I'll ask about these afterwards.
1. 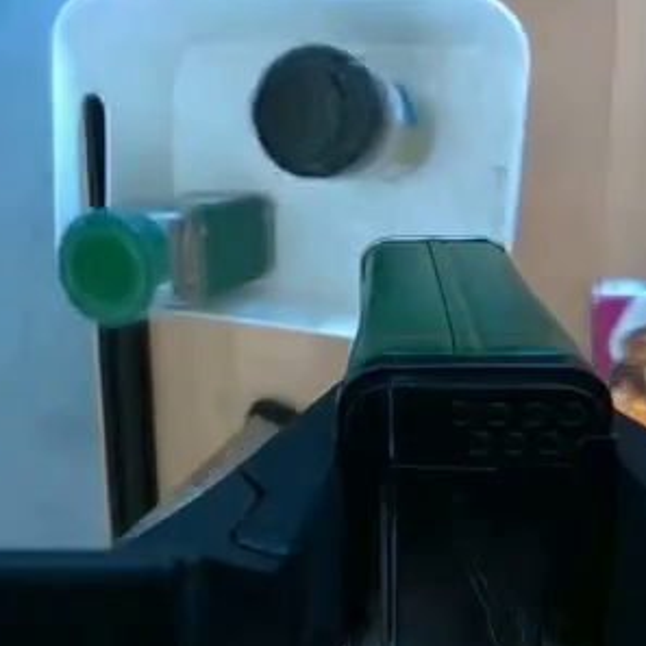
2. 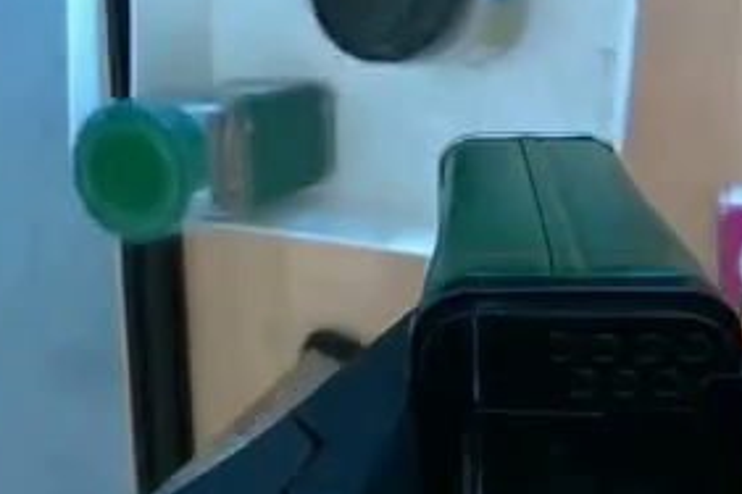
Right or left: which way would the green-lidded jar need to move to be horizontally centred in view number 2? Right.
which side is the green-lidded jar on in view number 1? Left.
